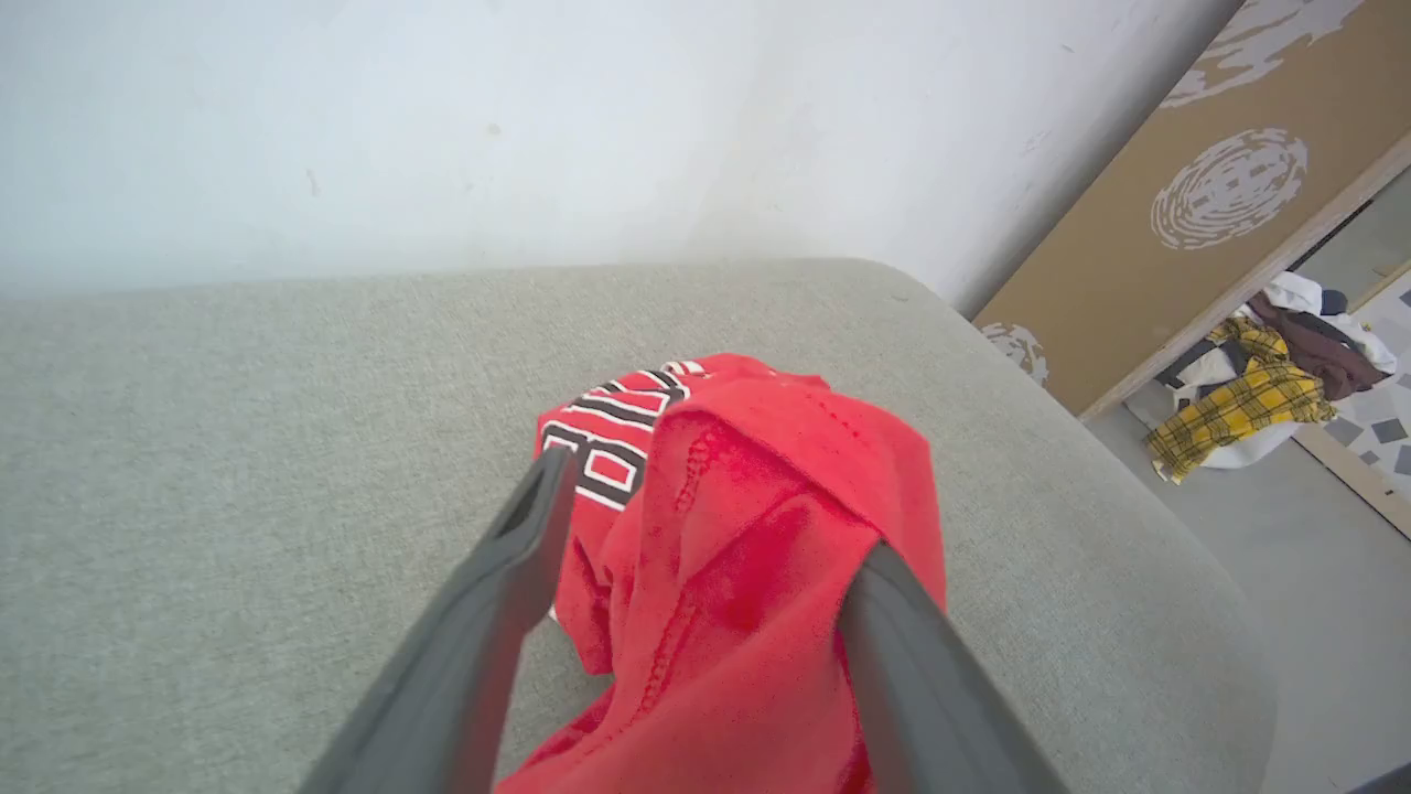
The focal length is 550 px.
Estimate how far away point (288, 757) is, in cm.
15.2
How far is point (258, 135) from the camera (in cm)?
33.8
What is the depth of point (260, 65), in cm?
31.2
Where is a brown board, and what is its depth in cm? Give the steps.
Pixel: (1212, 199)
Edges: (1144, 123), (1295, 252)
Size in pixels = √((1295 - 1144)² + (252 - 123)²) = 199 px
Actual size ≈ 26.1 cm
Distance from the camera = focal length × actual size / size in pixels = 550 × 26.1 / 199 = 72.1 cm
